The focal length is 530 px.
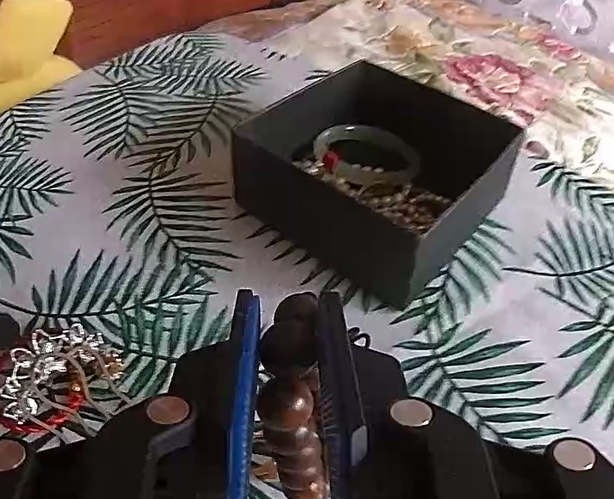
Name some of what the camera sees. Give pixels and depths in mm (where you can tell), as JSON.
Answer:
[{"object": "green bangle", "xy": [365, 149]}, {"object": "box", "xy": [334, 218], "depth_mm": 266}]

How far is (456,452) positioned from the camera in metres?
0.07

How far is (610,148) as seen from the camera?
918 mm

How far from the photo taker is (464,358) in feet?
0.83

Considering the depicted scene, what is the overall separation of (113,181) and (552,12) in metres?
2.01

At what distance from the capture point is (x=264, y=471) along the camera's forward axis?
0.691 ft

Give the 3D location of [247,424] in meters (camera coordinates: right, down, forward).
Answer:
(-0.010, 0.030, 0.086)

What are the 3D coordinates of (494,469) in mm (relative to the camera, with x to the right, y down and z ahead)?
(30, 36, 77)

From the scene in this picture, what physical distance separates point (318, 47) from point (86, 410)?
3.219ft

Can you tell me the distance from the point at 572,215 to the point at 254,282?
0.22m

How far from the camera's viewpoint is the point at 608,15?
5.397 feet

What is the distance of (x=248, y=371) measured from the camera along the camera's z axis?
0.10 metres

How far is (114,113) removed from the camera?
1.329ft

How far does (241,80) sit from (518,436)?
36.2 centimetres

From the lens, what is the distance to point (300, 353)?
0.12 m

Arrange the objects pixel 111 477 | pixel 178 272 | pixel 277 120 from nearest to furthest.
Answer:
pixel 111 477 → pixel 178 272 → pixel 277 120

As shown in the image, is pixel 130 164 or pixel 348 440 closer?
pixel 348 440

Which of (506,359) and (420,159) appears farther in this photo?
(420,159)
